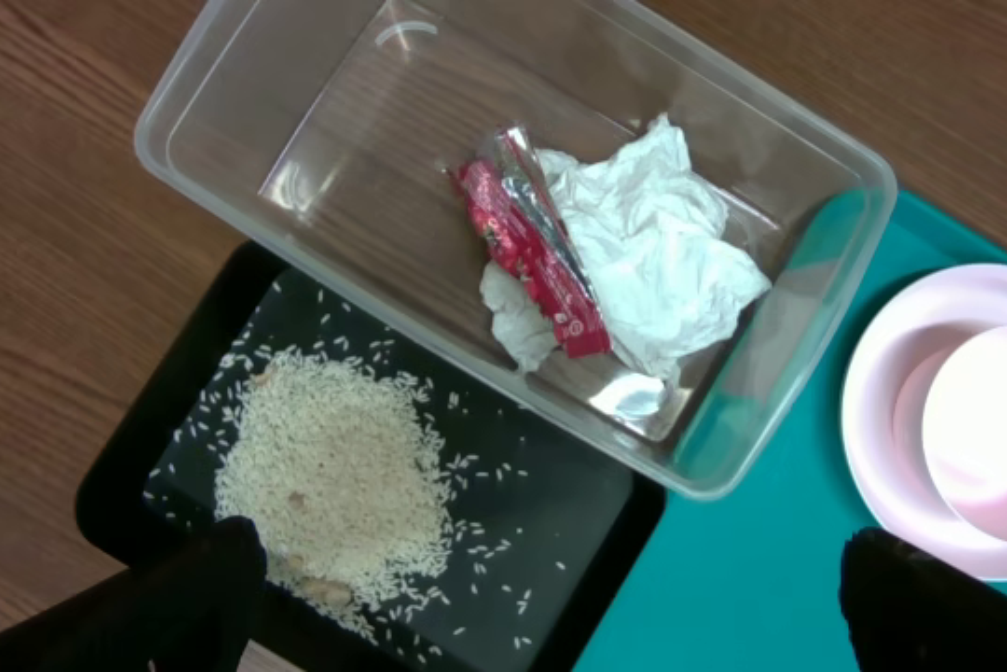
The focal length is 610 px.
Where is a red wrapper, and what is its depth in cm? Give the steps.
Position in the image: (519, 224)
Endpoints: (485, 147), (577, 355)
Apparent size = √((577 − 485)² + (355 − 147)²) = 227 px
True size ≈ 12.2 cm
Depth = focal length × true size / apparent size = 610 × 12.2 / 227 = 32.8 cm
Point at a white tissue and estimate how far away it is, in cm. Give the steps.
Position in the image: (675, 280)
Endpoints: (623, 148), (704, 347)
Apparent size = √((704 − 623)² + (347 − 148)²) = 215 px
True size ≈ 12.3 cm
Depth = focal length × true size / apparent size = 610 × 12.3 / 215 = 34.9 cm
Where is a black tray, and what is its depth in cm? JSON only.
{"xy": [584, 506], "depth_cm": 36.2}
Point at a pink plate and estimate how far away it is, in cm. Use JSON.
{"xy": [978, 297], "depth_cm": 37.2}
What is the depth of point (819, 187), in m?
0.330
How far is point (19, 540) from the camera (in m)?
0.345
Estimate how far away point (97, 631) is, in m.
0.062
